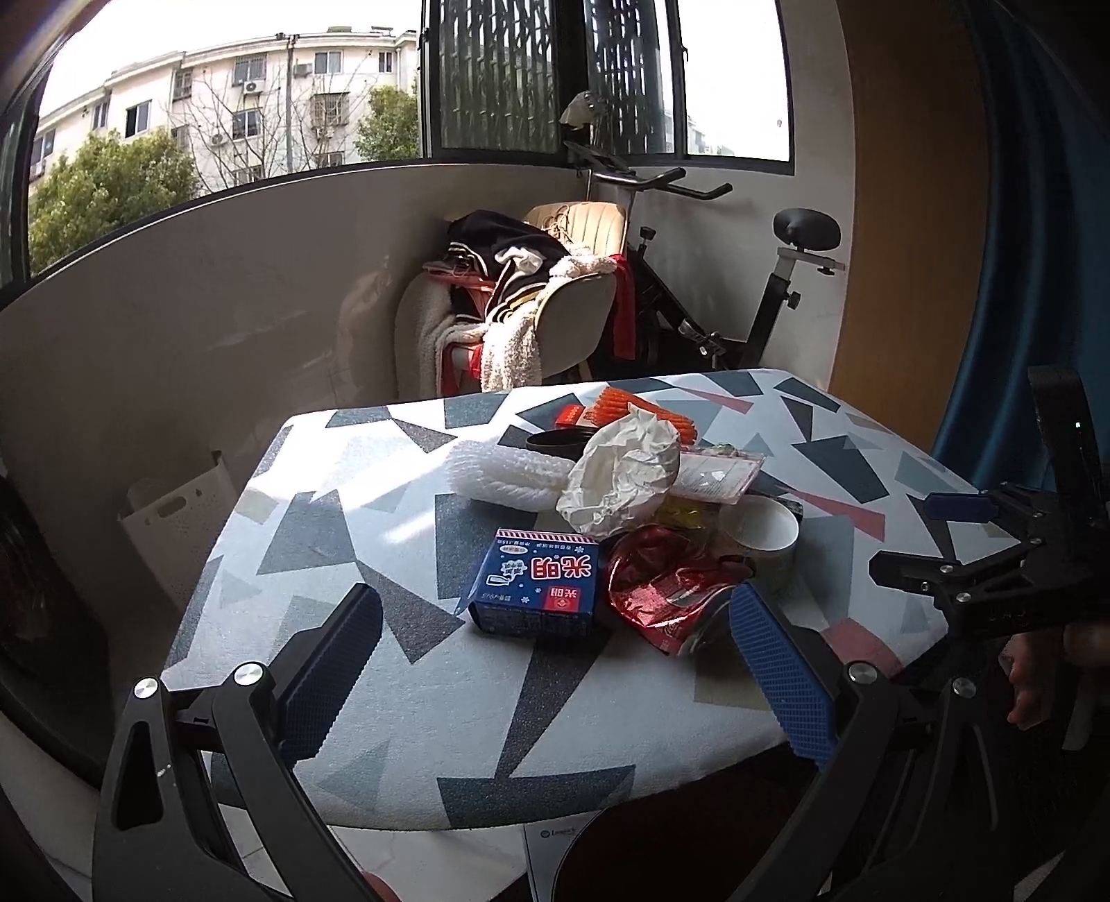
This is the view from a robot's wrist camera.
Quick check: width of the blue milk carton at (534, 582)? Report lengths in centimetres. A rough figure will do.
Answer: That'd be about 9 centimetres.
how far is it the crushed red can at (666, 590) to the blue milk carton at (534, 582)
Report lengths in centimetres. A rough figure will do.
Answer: Looks like 10 centimetres.
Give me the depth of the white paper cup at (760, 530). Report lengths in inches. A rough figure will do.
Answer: Depth: 12 inches.
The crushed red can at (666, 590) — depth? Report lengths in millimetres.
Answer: About 291 millimetres.
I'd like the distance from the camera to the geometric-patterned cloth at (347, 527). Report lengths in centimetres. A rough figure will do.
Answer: It's about 40 centimetres away.
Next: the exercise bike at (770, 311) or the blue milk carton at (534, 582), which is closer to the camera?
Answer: The blue milk carton, I think.
